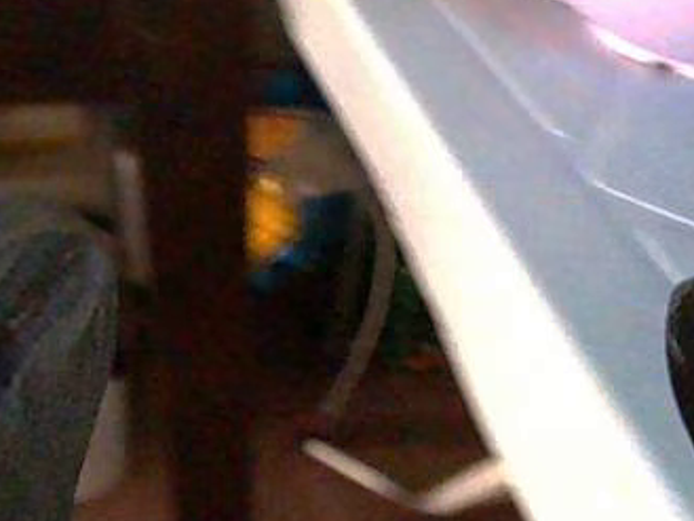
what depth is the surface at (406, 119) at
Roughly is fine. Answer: about 0.23 m
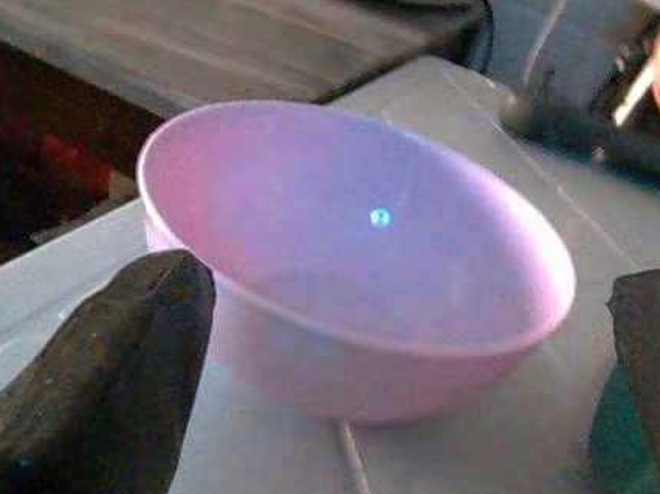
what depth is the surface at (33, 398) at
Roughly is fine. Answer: about 0.06 m
